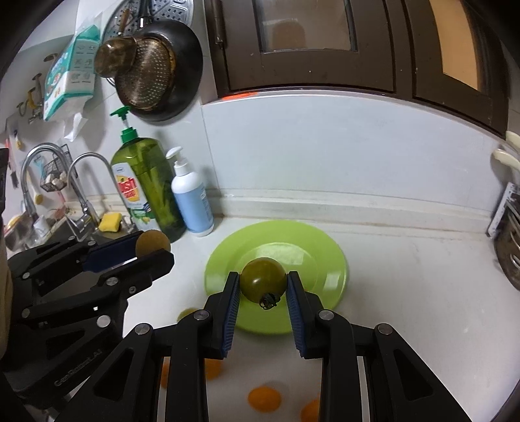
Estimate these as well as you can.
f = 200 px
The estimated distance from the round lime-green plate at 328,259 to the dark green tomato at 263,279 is 0.223 m.
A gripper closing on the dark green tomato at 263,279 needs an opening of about 0.028 m.
